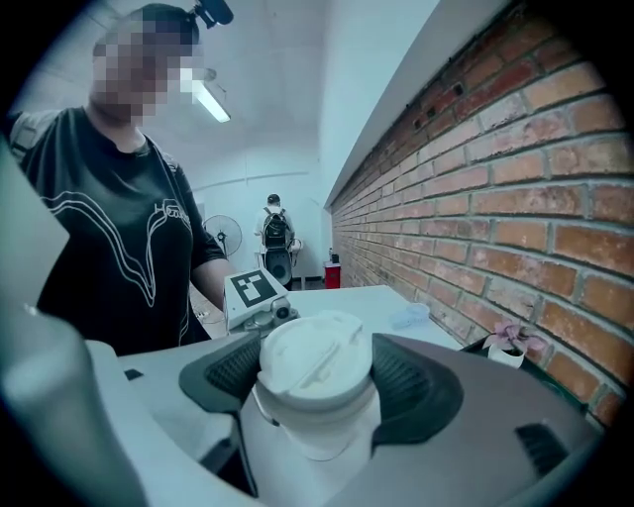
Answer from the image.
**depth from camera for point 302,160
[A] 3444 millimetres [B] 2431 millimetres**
B

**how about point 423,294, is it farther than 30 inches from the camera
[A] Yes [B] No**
B

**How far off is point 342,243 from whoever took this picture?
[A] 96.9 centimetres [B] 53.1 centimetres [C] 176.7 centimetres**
C

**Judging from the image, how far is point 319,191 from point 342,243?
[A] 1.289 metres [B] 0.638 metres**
A

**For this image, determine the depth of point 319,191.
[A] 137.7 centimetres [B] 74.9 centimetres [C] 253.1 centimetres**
C

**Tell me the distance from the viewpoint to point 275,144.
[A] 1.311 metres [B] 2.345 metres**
B

